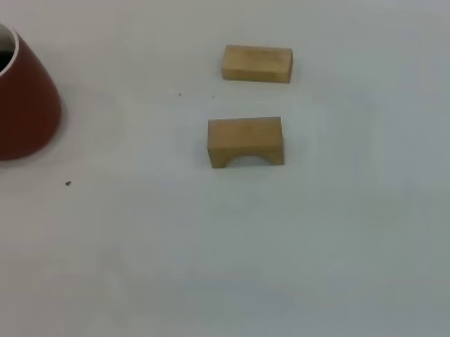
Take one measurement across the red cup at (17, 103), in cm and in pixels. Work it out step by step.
Actual span ≈ 10.1 cm
Edge pixels: (17, 33), (17, 159)
Span in the image = 159 - 33 = 126 px
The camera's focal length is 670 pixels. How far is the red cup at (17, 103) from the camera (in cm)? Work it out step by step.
Depth = focal length · actual span / span in the image = 670 · 10.1 / 126 = 53.7 cm
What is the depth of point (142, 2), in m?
0.66
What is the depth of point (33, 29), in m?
0.64
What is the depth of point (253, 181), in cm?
56.1
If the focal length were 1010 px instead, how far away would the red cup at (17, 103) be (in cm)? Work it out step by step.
Depth = focal length · actual span / span in the image = 1010 · 10.1 / 126 = 81.0 cm
